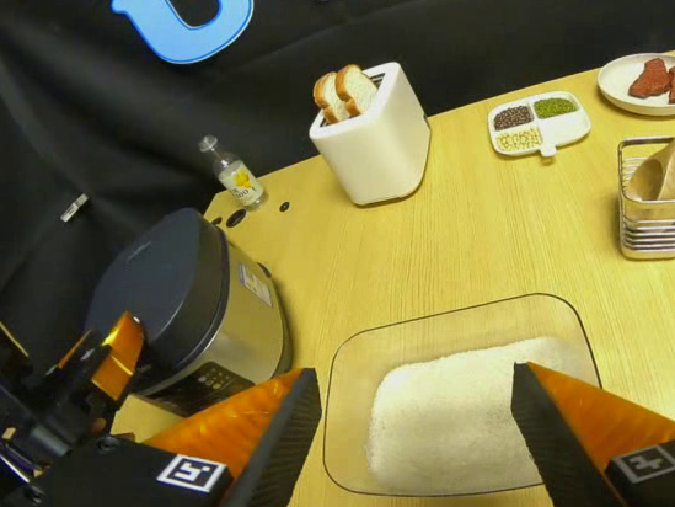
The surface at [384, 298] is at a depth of 0.473 m.
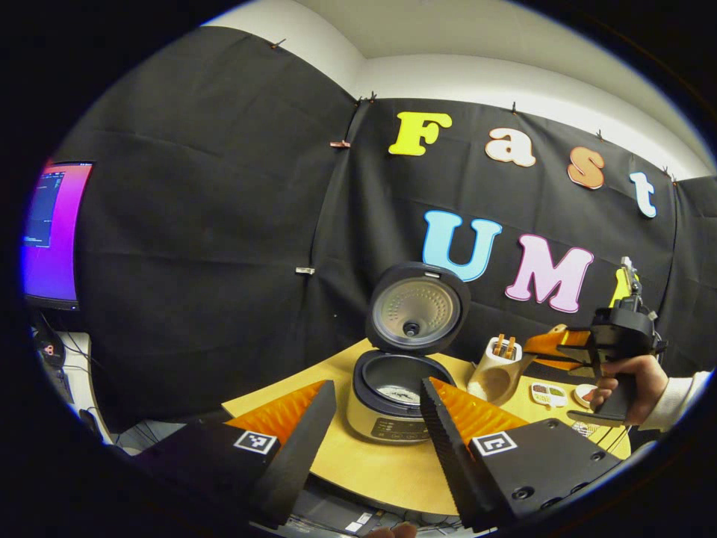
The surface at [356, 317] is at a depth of 1.162 m.
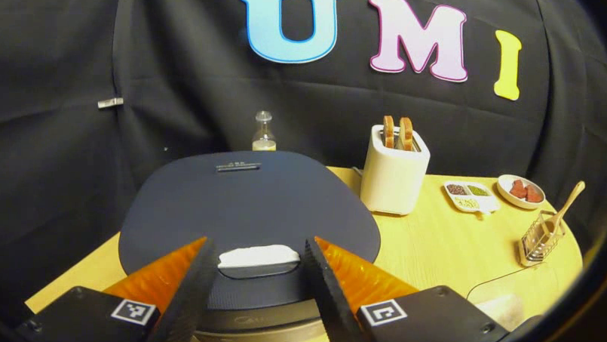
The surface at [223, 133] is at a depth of 0.798 m.
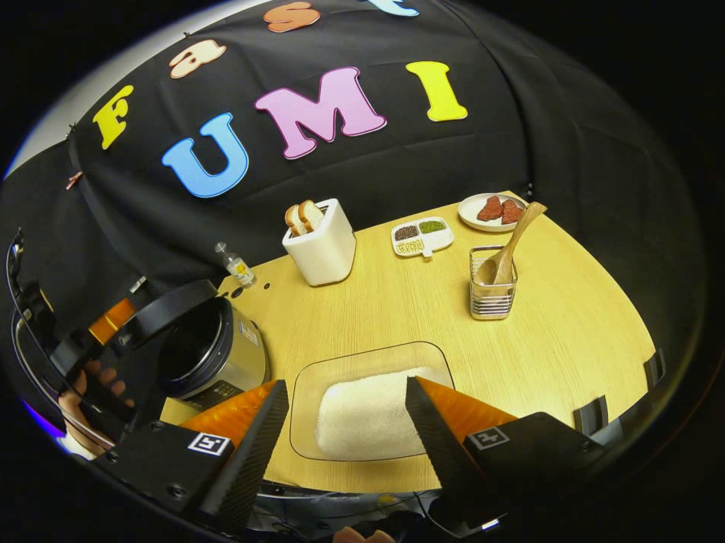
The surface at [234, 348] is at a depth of 0.334 m.
